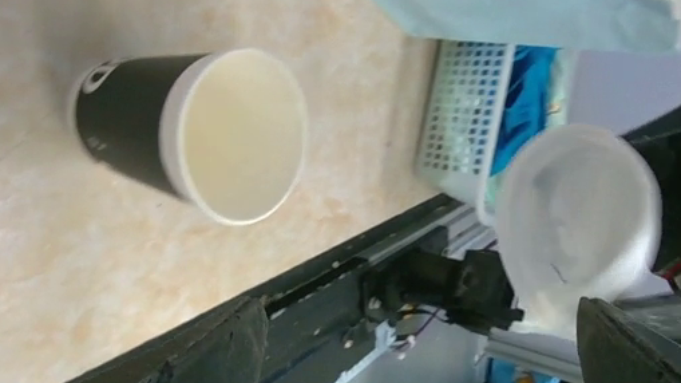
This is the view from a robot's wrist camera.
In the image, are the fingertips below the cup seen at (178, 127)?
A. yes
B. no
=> A
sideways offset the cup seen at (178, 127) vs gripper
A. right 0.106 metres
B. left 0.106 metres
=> B
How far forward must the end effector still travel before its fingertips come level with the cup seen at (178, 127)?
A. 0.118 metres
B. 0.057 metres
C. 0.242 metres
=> A
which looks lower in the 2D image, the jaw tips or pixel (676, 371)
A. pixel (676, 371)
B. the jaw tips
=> A
